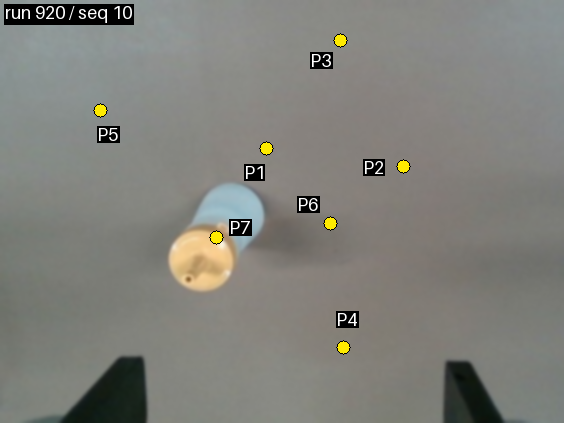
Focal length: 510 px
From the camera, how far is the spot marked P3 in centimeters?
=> about 51.9 centimetres
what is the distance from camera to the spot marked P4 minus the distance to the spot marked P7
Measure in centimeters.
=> about 18.6 centimetres
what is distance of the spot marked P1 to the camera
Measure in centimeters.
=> about 55.7 centimetres
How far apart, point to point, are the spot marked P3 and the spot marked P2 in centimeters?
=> about 15.1 centimetres
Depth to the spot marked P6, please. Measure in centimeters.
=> about 57.1 centimetres
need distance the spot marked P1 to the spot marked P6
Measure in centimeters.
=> about 10.9 centimetres
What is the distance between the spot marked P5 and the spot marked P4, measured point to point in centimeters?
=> about 38.4 centimetres
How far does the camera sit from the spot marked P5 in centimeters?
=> about 56.7 centimetres
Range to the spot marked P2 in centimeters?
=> about 54.6 centimetres
